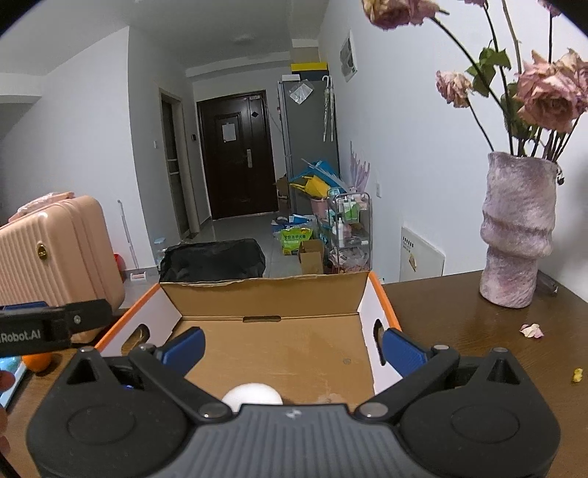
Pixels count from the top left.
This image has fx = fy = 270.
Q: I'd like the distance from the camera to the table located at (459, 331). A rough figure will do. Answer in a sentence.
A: Along the camera's viewing axis, the table located at (459, 331) is 1ft out.
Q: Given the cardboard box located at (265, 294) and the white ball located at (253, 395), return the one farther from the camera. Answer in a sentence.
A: In terms of distance to the camera, between the cardboard box located at (265, 294) and the white ball located at (253, 395) the larger belongs to the cardboard box.
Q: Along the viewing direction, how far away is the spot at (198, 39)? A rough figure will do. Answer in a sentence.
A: The camera is separated from the spot at (198, 39) by 8ft.
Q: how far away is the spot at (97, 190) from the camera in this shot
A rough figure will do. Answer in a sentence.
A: The camera is separated from the spot at (97, 190) by 7ft.
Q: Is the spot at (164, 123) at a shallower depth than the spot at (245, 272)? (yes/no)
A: No.
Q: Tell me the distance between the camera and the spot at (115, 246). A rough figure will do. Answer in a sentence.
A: The distance from the camera to the spot at (115, 246) is 8ft.
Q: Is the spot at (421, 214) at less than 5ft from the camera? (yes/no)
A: Yes.
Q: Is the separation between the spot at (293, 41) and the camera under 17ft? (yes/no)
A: Yes.
